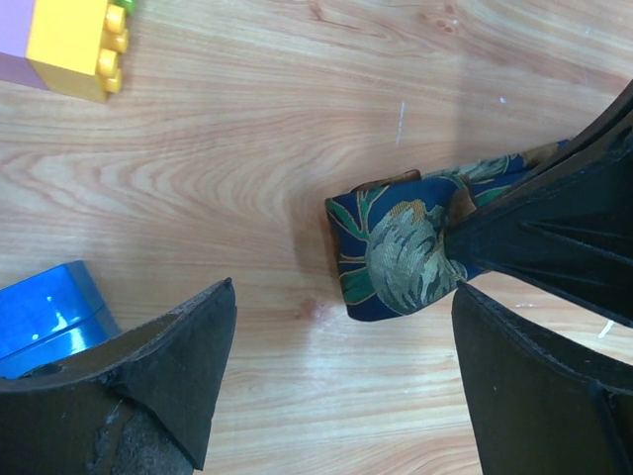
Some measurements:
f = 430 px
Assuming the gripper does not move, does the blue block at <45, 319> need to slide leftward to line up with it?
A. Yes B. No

B

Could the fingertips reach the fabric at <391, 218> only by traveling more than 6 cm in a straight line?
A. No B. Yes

A

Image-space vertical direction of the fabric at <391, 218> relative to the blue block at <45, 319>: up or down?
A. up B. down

A

